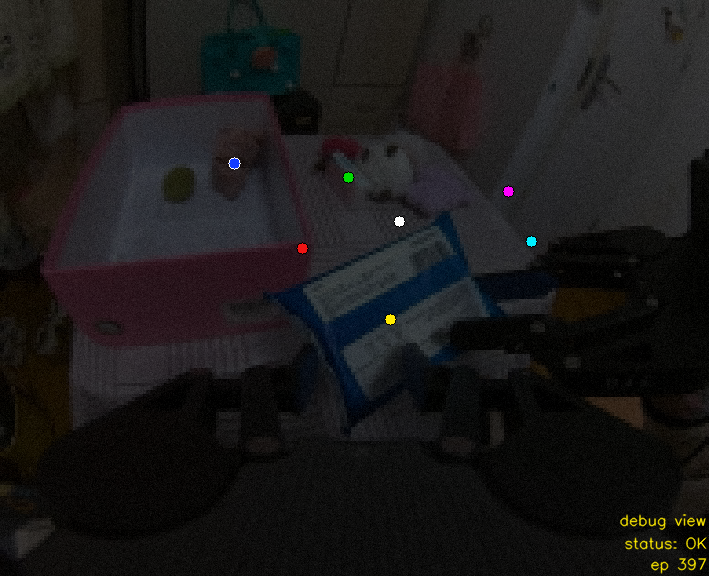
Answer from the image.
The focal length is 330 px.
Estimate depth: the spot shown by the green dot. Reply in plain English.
Approximately 40 cm.

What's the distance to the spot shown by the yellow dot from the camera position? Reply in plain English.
Roughly 17 cm from the viewpoint.

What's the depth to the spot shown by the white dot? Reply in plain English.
43 cm or so.

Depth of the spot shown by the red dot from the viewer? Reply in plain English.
22 cm, roughly.

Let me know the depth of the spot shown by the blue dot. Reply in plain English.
The depth is 37 cm.

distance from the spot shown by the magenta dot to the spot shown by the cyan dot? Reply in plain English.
Roughly 41 cm.

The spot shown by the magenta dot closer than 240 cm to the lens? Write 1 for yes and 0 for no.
1

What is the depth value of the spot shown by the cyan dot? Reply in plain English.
Roughly 133 cm from the viewpoint.

